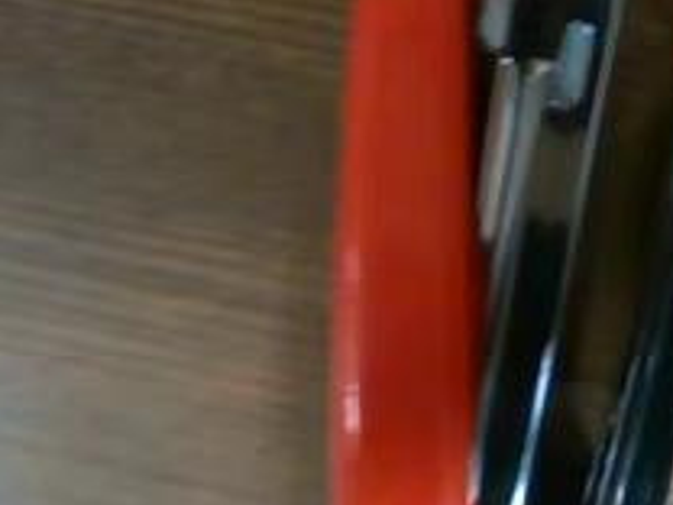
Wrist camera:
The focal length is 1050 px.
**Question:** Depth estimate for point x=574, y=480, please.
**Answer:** 11 cm from the camera.

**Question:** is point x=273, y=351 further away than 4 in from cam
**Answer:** yes

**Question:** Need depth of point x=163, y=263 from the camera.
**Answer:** It's roughly 13 cm from the lens.

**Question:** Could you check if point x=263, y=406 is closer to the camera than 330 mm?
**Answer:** yes

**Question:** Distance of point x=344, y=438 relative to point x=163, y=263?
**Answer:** ~4 cm

